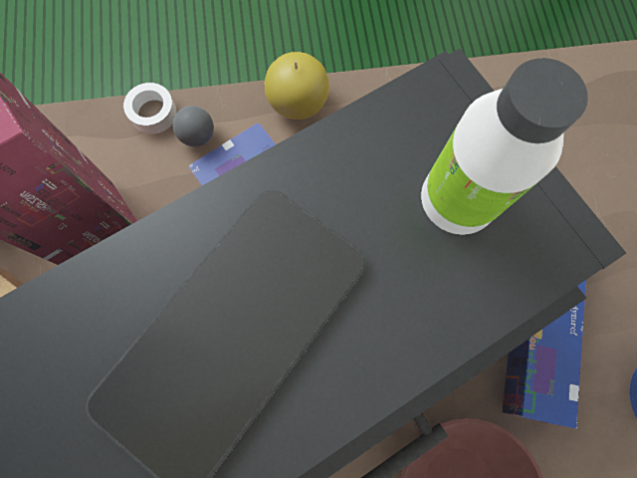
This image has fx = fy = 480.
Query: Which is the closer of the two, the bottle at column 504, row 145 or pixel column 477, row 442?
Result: the bottle at column 504, row 145
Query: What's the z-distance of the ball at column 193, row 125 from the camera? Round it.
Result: 47 centimetres
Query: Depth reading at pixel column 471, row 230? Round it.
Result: 28 centimetres
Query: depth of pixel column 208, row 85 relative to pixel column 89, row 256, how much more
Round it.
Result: 98 centimetres
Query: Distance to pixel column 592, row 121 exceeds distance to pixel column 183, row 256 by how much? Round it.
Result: 24 centimetres
